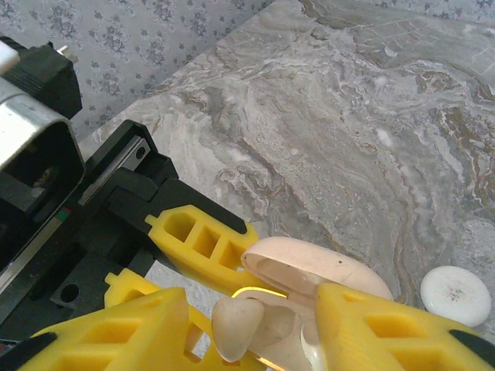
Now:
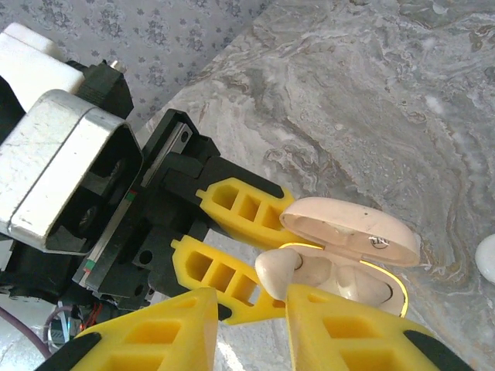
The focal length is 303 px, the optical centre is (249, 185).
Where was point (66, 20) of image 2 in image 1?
[9, 10]
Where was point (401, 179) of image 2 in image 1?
[351, 208]
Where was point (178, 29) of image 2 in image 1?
[138, 39]
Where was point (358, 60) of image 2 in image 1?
[316, 89]
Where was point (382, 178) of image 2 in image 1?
[334, 206]
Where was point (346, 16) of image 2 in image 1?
[306, 48]
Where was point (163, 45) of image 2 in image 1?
[121, 53]
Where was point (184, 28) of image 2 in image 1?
[145, 40]
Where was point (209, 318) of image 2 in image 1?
on the gripper
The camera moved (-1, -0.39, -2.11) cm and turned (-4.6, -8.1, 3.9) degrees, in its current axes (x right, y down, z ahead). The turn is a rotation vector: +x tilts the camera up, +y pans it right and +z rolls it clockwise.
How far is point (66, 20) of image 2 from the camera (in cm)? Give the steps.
In image 1: (9, 10)
Lens distortion: small
Corrected for the turn = (9, 10) rotated by (4.6, 8.1, -3.9) degrees = (52, 10)
Parallax in x = 52 - 66 = -14 px
Pixels from centre = 52 - 249 = -197 px
Depth = (focal length * move right - pixels from centre * move ahead) / parallax = (303 * (-1) - (-197) * (-2.11)) / (-14) = (-303 - 415.67) / (-14) = -718.67 / (-14) = 51.3 cm
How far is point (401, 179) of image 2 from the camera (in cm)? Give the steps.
In image 1: (351, 208)
Lens distortion: small
Corrected for the turn = (351, 208) rotated by (4.6, 8.1, -3.9) degrees = (402, 175)
Parallax in y = 175 - 179 = -4 px, too small to triangulate
Estimated depth ~ 34.0 cm
